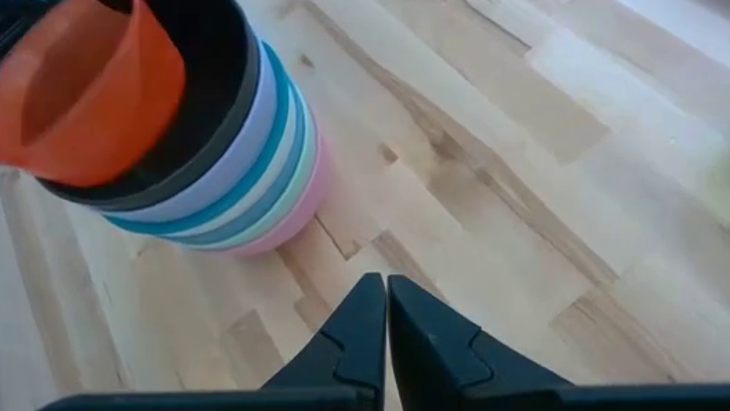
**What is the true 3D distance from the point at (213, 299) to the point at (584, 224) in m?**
0.305

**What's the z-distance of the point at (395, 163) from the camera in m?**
0.384

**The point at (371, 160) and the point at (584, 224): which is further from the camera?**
point at (371, 160)

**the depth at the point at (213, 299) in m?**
0.389

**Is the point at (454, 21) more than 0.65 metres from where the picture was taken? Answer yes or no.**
No

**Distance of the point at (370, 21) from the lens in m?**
0.447

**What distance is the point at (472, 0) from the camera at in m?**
0.419

